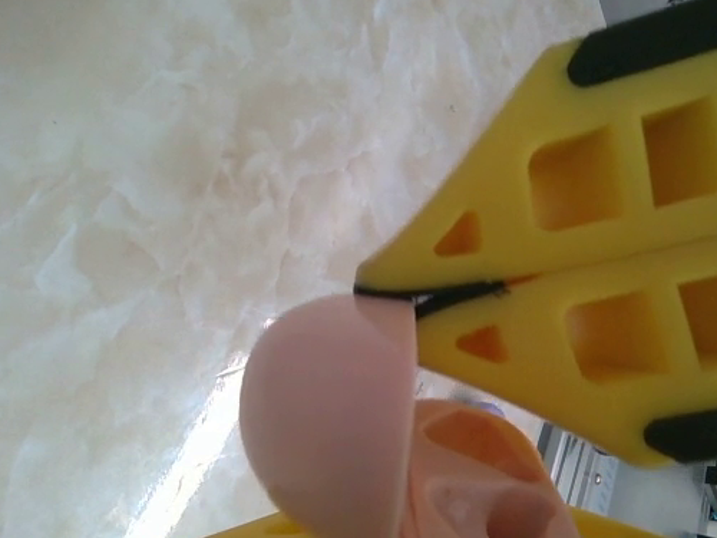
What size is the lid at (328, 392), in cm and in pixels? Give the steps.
True span ~ 2.6 cm
Edge pixels: (314, 532), (338, 295)
Span in pixels = sqrt((338 - 314)**2 + (532 - 295)**2) = 238 px
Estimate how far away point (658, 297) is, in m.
0.064
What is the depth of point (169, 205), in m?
0.190
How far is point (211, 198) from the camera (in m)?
0.202
